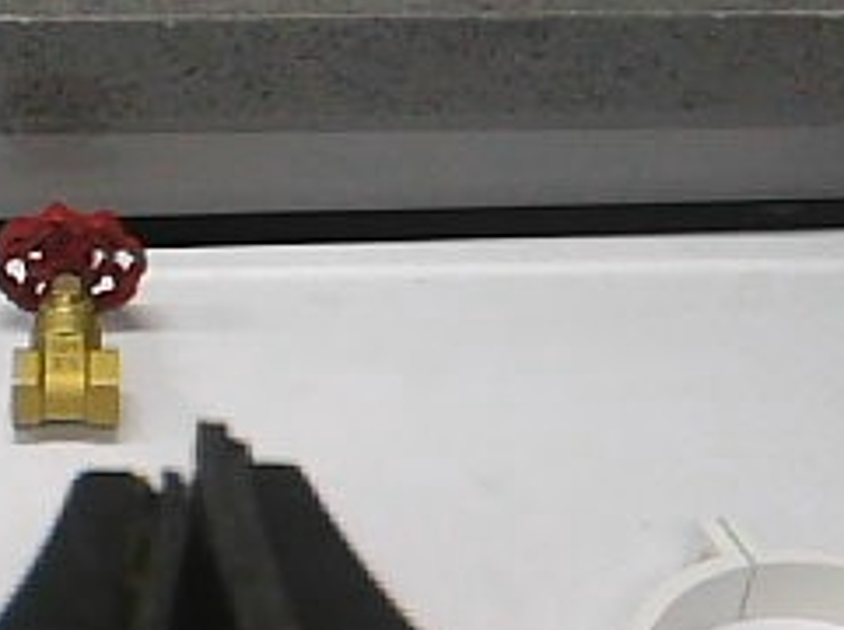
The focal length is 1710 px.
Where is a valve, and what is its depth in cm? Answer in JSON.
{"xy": [64, 264], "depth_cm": 56.2}
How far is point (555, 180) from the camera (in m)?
0.628
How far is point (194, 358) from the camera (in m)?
0.570
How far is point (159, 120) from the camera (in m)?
0.591
